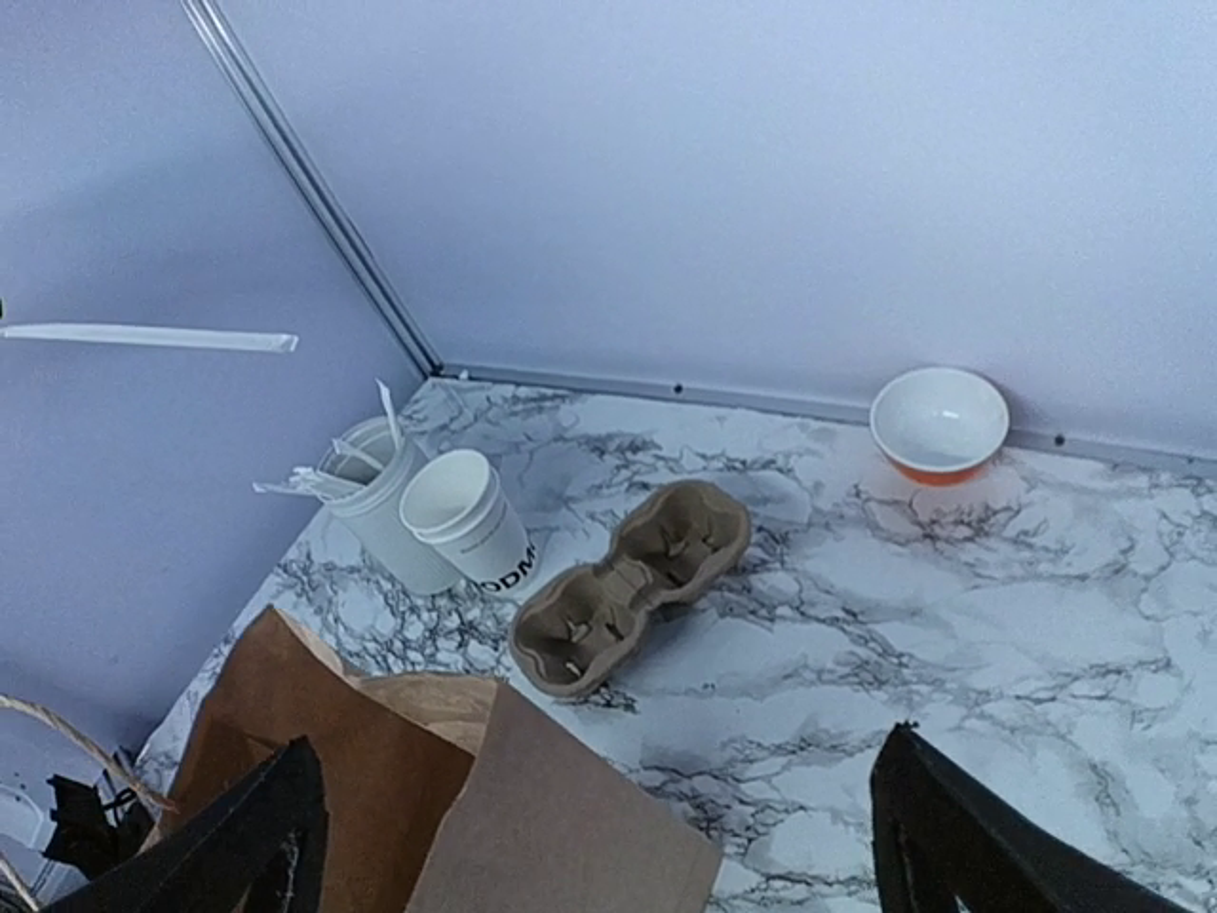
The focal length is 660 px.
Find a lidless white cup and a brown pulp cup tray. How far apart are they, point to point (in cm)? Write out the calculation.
Lidless white cup: pixel (459, 512), depth ≈ 54.1 cm
Brown pulp cup tray: pixel (687, 537), depth ≈ 56.0 cm
Difference across the image ≈ 19.5 cm
Depth difference = 56.0 - 54.1 = 1.9 cm
Total distance = √(difference across the image² + depth difference²) = √(19.5² + 1.9²) = 19.6 cm
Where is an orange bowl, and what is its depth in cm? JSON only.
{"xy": [940, 419], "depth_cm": 51.0}
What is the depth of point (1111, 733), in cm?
31.0
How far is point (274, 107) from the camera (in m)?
0.713
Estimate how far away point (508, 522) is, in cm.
56.1
